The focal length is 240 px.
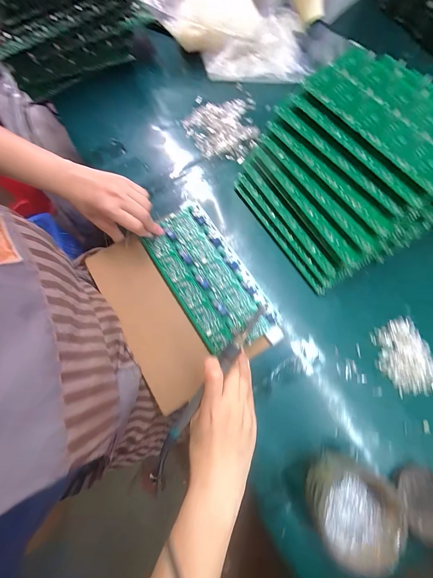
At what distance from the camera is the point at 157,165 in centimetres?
42.0

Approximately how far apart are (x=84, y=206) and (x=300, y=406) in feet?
1.30

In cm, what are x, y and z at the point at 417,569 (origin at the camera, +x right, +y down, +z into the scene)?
(20.9, 29.2, 24.8)

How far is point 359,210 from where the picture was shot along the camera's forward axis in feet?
1.02

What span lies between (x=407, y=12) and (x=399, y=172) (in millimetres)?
518

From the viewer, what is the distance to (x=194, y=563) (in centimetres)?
20.5

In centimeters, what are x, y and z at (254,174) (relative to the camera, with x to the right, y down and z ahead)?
(6.1, -18.3, 38.2)

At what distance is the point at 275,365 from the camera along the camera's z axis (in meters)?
0.33

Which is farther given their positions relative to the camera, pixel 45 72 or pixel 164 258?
pixel 45 72

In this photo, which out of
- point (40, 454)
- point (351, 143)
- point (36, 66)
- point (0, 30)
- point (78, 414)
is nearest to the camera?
point (40, 454)

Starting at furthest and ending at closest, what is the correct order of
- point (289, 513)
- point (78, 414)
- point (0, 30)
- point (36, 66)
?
point (36, 66), point (0, 30), point (289, 513), point (78, 414)

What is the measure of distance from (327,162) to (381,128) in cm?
7.0

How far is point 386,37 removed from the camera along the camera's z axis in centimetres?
55.4

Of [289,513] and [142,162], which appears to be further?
[142,162]

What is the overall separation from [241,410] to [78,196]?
13.40 inches

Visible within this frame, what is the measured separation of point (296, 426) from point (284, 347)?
99mm

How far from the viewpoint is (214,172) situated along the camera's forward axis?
1.359ft

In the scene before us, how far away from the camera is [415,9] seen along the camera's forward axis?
484 millimetres

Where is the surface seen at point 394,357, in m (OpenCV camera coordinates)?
(0.239, 0.092, 0.320)

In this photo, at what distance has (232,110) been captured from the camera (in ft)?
1.48

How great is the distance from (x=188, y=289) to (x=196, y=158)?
0.806ft

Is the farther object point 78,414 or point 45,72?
point 45,72

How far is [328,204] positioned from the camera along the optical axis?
1.064 feet
